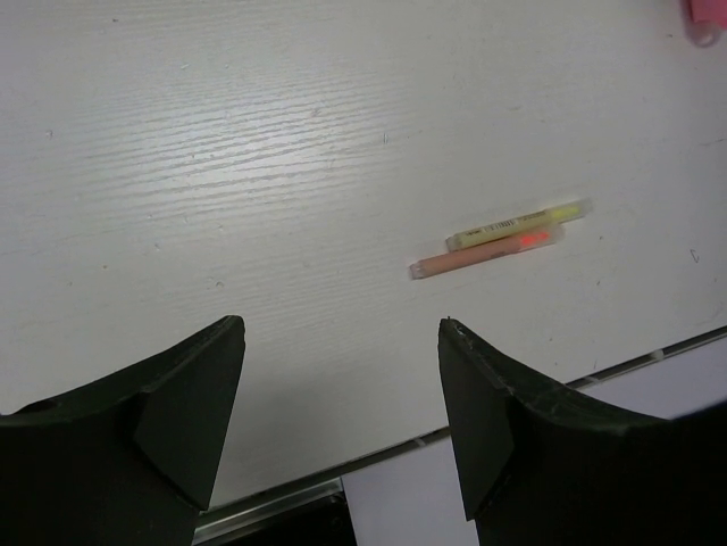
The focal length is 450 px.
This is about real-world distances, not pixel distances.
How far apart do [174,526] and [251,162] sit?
0.219 m

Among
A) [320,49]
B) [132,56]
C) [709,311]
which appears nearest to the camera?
[132,56]

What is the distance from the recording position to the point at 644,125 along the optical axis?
13.85 inches

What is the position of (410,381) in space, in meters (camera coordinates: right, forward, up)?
(0.038, 0.305, -0.071)

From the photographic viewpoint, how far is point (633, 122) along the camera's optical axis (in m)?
0.349

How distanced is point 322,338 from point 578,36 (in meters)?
0.295

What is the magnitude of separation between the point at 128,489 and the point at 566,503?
0.070m

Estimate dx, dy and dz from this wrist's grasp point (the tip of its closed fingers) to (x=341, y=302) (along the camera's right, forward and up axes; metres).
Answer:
(-0.003, 0.141, 0.001)

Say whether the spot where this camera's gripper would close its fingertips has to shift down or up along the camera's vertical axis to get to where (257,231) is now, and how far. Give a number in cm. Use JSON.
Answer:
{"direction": "up", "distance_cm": 4.5}

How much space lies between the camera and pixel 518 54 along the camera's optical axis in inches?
12.60

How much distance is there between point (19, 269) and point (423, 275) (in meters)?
0.237

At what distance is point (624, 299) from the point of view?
1.151 ft

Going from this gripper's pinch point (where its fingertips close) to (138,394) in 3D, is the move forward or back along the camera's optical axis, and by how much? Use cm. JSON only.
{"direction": "back", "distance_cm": 6.7}

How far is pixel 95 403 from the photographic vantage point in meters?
0.077

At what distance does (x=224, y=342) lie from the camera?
0.420 feet

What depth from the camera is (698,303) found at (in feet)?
1.218

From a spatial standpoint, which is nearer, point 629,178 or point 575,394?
point 575,394

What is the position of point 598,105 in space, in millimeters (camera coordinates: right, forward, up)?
(187, 339, 132)

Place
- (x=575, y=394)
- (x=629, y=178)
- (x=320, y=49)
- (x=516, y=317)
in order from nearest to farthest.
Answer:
1. (x=575, y=394)
2. (x=320, y=49)
3. (x=516, y=317)
4. (x=629, y=178)

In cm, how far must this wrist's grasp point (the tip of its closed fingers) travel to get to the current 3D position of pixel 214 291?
14.5

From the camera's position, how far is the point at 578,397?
8.1 cm

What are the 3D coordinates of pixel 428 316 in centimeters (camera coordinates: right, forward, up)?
(5.1, 30.7, -2.7)

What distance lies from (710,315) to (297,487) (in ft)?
1.203

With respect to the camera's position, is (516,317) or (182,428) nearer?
(182,428)

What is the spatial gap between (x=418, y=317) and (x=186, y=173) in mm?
174

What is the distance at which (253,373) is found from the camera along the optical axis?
0.277 m
